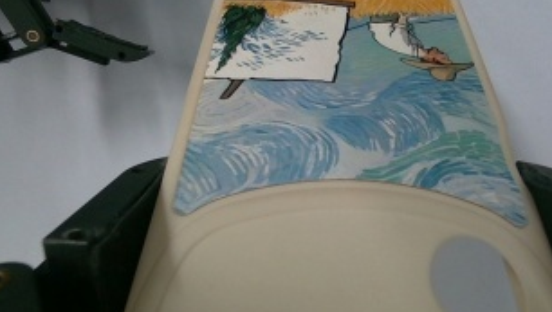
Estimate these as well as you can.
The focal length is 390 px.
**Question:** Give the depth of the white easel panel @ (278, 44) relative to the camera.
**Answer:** 3.9 in

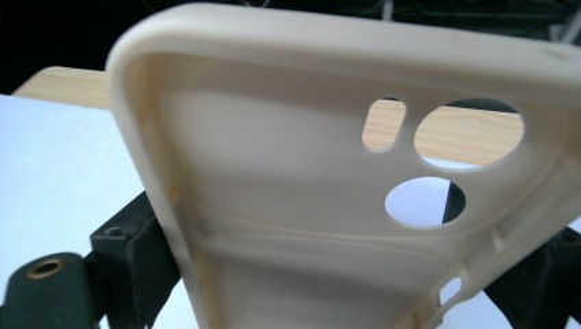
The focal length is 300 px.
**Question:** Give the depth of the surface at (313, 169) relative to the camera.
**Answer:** 2.6 in

